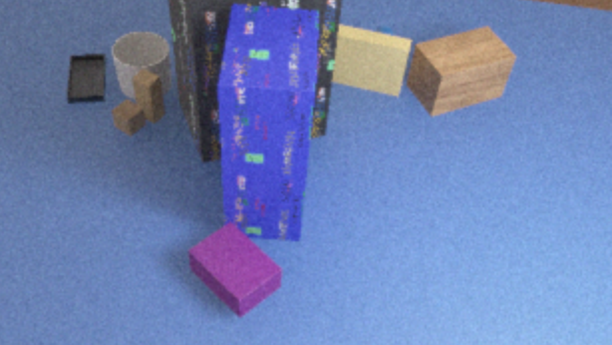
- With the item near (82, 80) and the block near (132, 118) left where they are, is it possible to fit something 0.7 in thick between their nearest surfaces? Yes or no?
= yes
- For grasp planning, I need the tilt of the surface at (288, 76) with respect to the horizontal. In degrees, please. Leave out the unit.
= 0
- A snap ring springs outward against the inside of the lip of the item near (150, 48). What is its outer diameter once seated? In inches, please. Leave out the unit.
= 2.4
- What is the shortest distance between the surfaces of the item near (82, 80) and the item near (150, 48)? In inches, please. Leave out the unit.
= 0.7
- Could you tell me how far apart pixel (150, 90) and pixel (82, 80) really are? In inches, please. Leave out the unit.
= 4.9
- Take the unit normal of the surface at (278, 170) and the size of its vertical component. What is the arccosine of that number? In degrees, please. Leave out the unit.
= 90
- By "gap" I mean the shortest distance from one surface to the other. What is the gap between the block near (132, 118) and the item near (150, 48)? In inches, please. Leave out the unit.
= 0.9
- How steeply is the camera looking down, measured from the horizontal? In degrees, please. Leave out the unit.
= 48
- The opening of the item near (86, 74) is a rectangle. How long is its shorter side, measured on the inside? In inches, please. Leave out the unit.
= 1.5
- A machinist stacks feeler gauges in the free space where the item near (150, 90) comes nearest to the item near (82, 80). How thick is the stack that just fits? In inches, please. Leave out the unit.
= 1.8
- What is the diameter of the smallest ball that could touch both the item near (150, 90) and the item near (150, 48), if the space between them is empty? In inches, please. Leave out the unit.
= 0.3
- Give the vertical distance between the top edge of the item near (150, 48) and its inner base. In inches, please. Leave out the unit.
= 1.8
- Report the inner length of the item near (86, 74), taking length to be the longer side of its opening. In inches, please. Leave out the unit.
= 2.8
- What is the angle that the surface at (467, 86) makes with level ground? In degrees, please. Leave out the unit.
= 90
